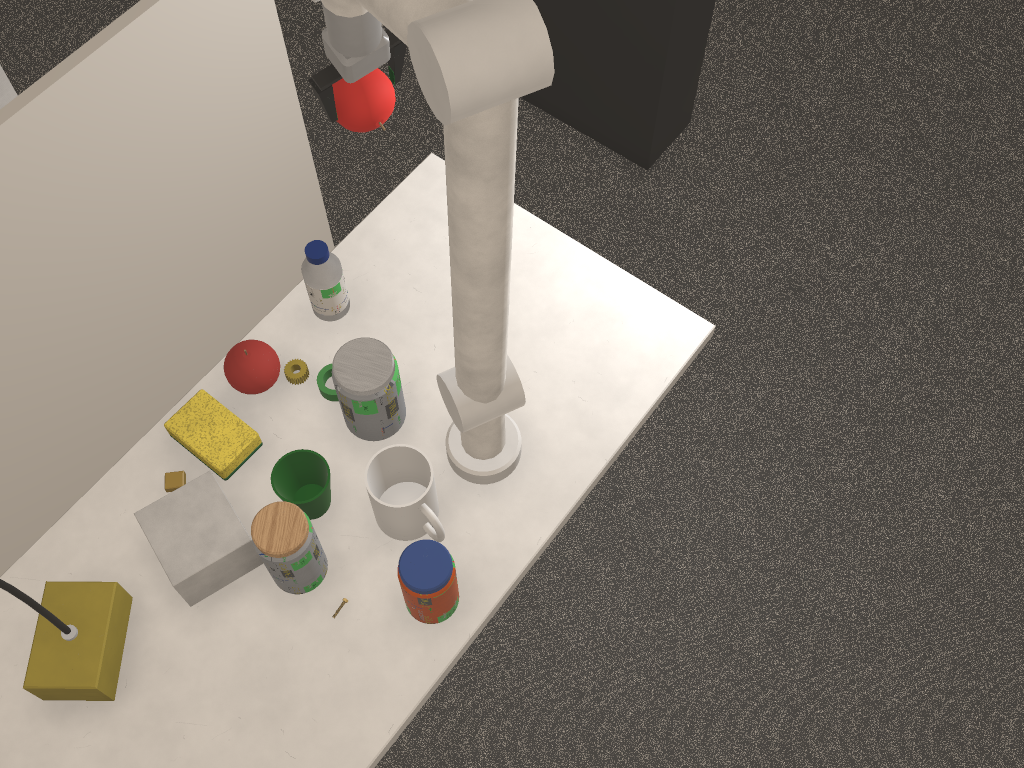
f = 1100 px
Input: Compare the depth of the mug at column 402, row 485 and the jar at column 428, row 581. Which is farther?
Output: the mug
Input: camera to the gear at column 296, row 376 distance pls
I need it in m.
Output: 1.45 m
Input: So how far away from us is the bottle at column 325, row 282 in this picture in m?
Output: 1.43 m
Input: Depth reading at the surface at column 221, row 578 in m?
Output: 1.31 m
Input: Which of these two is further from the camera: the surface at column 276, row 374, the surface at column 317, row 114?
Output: the surface at column 317, row 114
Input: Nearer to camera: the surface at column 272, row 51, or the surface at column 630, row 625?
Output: the surface at column 272, row 51
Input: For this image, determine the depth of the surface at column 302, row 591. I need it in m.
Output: 1.32 m
